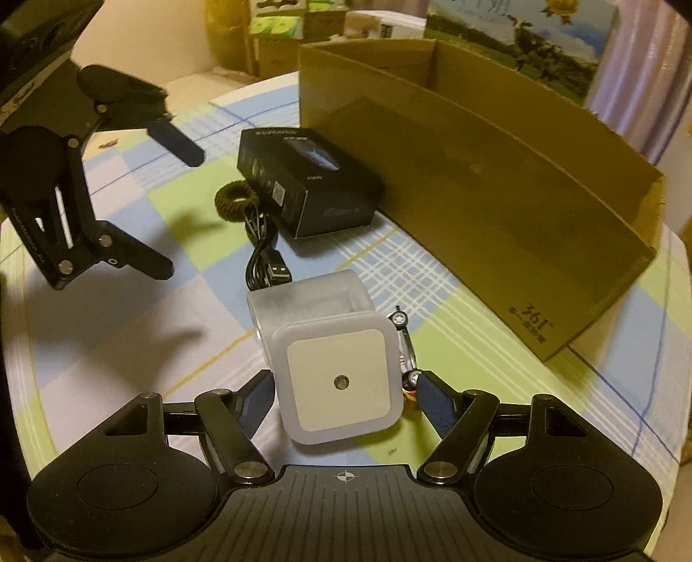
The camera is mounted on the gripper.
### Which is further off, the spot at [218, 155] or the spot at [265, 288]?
spot at [218, 155]

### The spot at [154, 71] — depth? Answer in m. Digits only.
1.134

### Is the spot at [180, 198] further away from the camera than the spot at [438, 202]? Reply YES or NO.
YES

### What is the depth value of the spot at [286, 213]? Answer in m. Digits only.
0.242

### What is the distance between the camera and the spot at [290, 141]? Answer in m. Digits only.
0.267

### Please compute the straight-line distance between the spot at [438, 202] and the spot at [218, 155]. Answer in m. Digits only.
0.266

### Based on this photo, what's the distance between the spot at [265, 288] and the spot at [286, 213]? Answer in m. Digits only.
0.068

